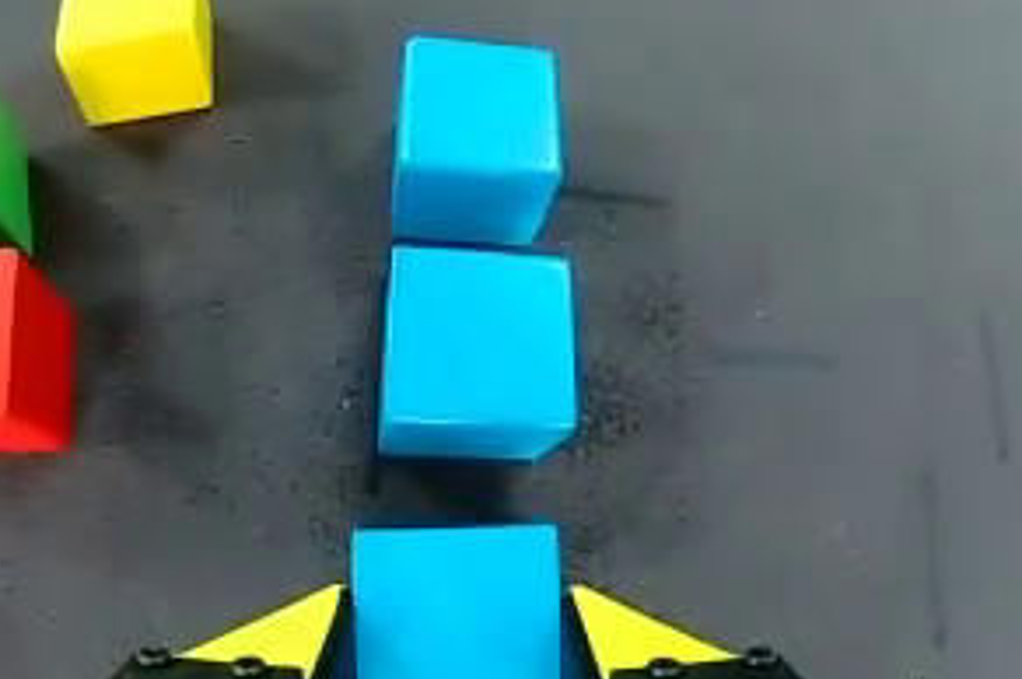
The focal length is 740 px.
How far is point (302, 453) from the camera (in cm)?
13.4
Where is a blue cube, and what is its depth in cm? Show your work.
Position in the image: (481, 106)
Endpoints: (396, 137), (560, 147)
Apparent span = sqrt((560 - 396)^2 + (147 - 137)^2) = 164 px
Physical span: about 3.0 cm
Distance = focal length * physical span / apparent span = 740 * 3.0 / 164 = 13.5 cm
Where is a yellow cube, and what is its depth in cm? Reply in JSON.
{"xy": [131, 12], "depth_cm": 13.0}
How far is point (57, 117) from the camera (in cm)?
15.0
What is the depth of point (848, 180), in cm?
17.6
